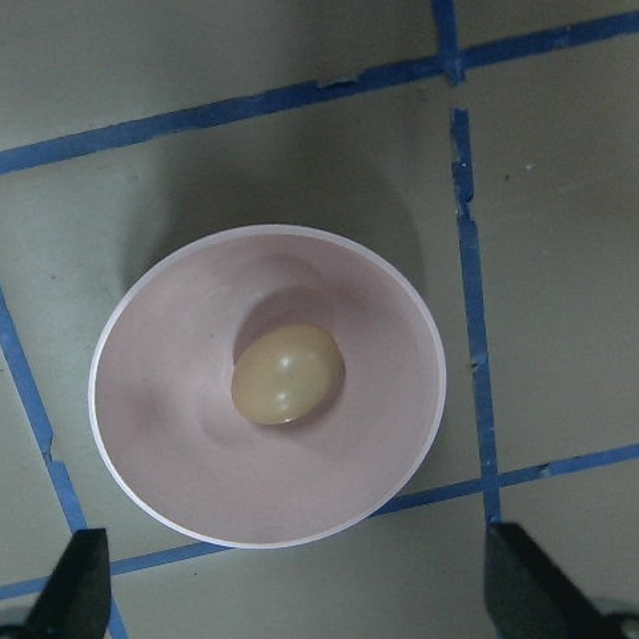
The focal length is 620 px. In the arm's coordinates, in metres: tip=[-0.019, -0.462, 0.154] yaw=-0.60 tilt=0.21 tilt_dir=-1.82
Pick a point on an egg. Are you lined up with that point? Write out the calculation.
Egg: pixel (289, 369)
Going straight down, the gripper lands at: (250, 353)
Error right in the picture ≈ 0.018 m
Error up in the picture ≈ -0.006 m
Picture right, in the arm's axes = (cos(yaw), sin(yaw)) = (cos(-0.60), sin(-0.60)) = (0.825, -0.565)
Picture up, in the arm's axes = (-sin(yaw), cos(yaw)) = (0.565, 0.825)
Move = error right × picture right + error up × picture up = 0.018 × (0.825, -0.565) + (-0.006) × (0.565, 0.825) = (0.011, -0.015) m
Goal = tip + move = (-0.019, -0.462) + (0.011, -0.015) = (-0.008, -0.477) m
Distance to move = √(0.011² + (-0.015)²) = 0.019 m
Lined up (within 0.02 m)? 0.019 < 0.02, so yes
